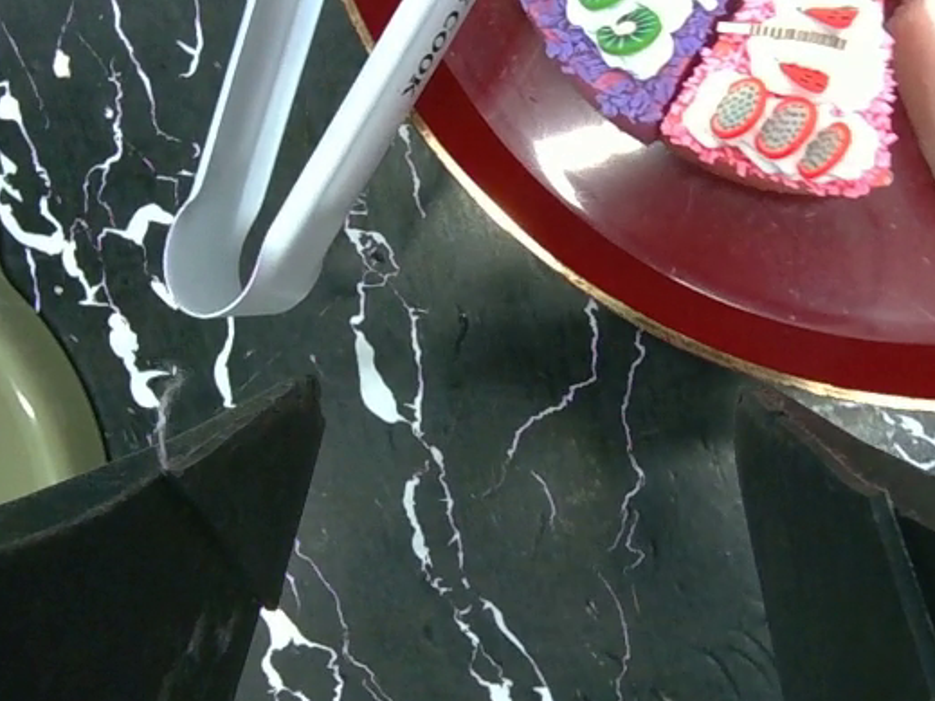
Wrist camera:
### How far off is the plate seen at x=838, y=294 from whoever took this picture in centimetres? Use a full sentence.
From where the picture was taken, the plate seen at x=838, y=294 is about 19.3 centimeters away.

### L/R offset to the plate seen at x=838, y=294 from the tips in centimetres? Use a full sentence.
The side offset from the fingertips to the plate seen at x=838, y=294 works out to 7.7 centimeters right.

